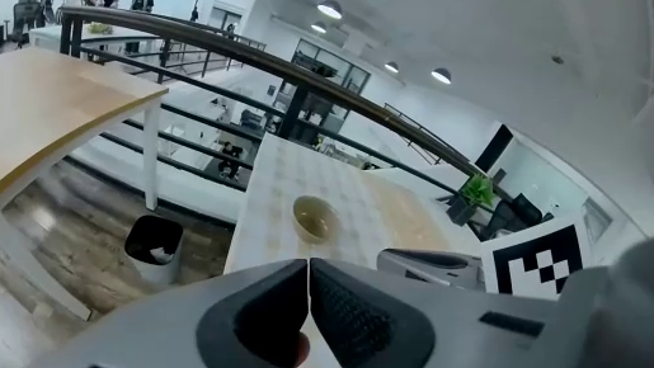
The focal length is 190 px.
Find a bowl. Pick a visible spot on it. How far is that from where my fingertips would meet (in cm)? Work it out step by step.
Where the fingertips would meet: at (320, 254), depth: about 11.0 cm
Bowl: at (315, 220), depth: about 43.2 cm
Forward = object depth - fingertip depth = 43.2 - 11.0 = 32.2 cm
Right of the fingertips: about 1.1 cm
Down from the fingertips: about 7.1 cm
Straight-line distance = sqrt(forward^2 + right^2 + down^2) = sqrt(32.2^2 + 1.1^2 + 7.1^2) = 33.0 cm
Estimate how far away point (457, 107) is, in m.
4.43
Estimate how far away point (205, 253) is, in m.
1.01
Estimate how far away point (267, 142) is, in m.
0.66
